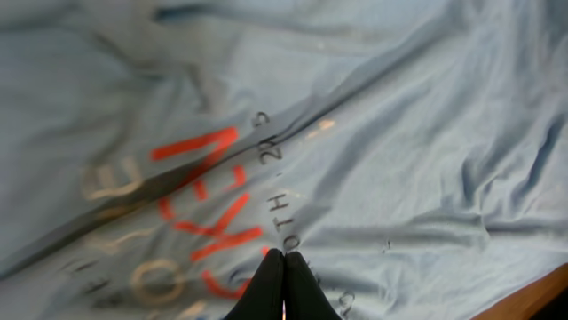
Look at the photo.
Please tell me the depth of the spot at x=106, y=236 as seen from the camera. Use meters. 0.189 meters, roughly.
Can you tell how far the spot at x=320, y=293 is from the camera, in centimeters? The spot at x=320, y=293 sits about 6.4 centimeters away.
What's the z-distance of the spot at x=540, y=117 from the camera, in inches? Around 10.8 inches.
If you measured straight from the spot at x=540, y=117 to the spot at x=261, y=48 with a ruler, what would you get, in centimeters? That's roughly 27.8 centimeters.
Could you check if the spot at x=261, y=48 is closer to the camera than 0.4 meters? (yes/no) yes
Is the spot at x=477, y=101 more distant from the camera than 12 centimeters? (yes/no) yes
